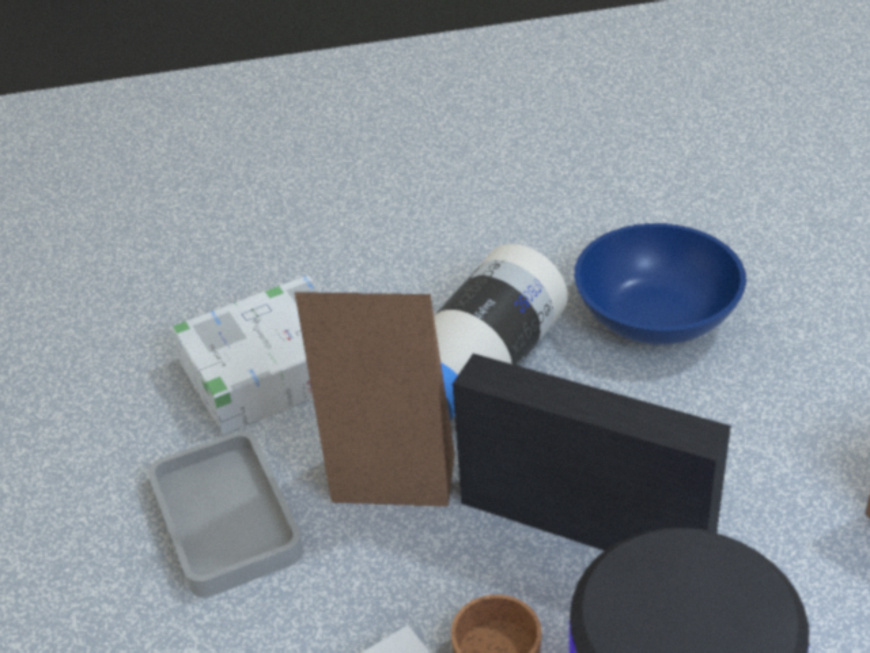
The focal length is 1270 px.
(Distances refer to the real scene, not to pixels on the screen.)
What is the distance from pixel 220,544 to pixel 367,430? 8.5 centimeters
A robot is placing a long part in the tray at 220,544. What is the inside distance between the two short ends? 7.3 centimeters
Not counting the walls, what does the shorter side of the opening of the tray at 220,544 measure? 4.6 centimeters
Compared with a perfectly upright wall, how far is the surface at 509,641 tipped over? 90°
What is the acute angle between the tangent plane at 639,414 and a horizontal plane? 0°
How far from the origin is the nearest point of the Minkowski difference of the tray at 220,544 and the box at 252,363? 1.2 centimeters
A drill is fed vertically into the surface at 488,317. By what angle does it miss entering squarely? 24°
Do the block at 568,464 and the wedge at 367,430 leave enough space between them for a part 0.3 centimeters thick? yes
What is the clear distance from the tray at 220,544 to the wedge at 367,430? 2.0 centimeters
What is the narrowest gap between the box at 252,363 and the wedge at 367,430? 4.0 centimeters
